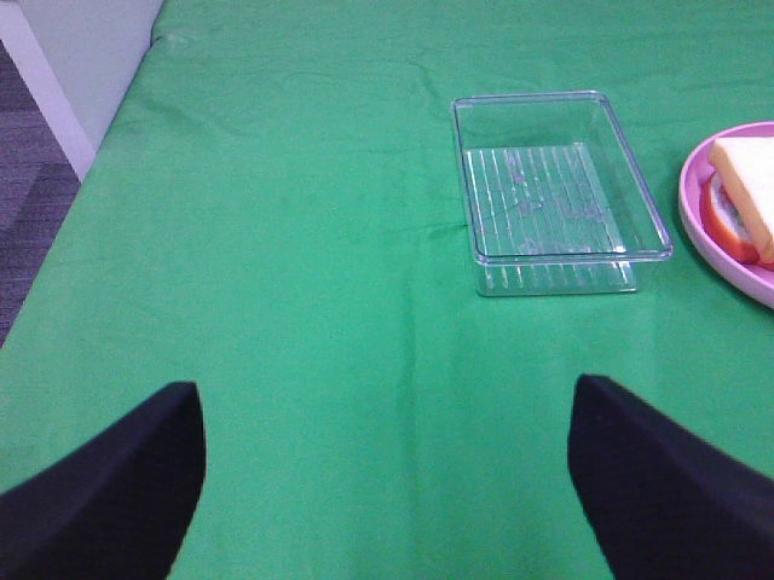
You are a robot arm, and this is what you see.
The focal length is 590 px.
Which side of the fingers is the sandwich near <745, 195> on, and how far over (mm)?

Right by 266 mm.

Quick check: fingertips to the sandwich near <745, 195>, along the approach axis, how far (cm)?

32.0 cm.

